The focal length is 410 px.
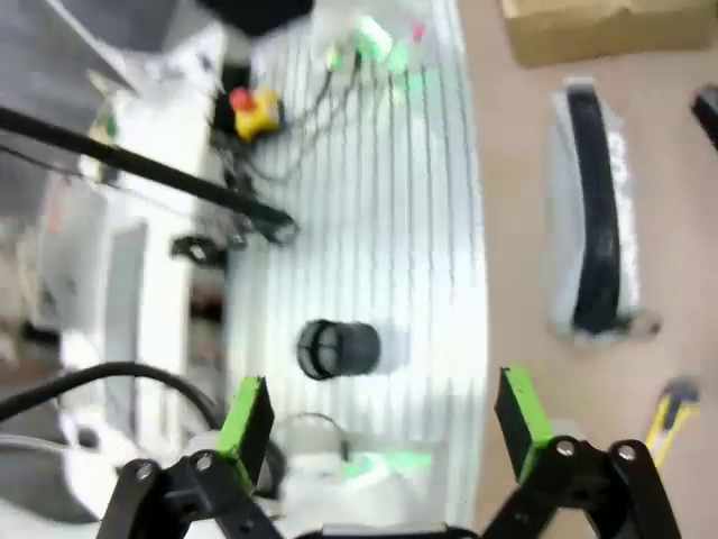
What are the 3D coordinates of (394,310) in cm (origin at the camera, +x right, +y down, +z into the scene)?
(5.0, 4.5, 57.9)

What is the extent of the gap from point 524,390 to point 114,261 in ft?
2.987

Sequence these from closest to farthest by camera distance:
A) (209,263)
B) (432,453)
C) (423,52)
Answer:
(432,453) → (423,52) → (209,263)

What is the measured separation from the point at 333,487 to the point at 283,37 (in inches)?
35.89

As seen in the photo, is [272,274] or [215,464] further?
[272,274]

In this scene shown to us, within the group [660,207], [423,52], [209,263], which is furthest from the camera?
[209,263]

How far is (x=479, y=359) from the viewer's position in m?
0.509

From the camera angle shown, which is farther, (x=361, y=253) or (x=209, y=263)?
(x=209, y=263)

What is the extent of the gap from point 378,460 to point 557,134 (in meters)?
0.456

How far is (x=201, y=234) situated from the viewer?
0.705 m

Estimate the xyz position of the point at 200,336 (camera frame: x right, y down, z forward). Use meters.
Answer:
(-0.290, 0.105, 0.707)

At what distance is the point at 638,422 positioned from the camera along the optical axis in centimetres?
28.6

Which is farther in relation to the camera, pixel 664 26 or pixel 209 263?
pixel 209 263

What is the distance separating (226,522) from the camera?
0.265ft

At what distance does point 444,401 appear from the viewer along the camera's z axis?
0.521m

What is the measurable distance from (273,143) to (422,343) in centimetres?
47.5

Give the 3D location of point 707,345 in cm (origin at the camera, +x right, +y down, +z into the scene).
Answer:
(30.6, 5.8, 26.3)

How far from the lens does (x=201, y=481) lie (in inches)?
3.55

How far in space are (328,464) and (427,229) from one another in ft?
1.191

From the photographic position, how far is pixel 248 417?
11.8 cm

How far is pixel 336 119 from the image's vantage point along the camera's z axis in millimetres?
686

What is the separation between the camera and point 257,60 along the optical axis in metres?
0.843

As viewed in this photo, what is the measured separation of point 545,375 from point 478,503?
141 mm
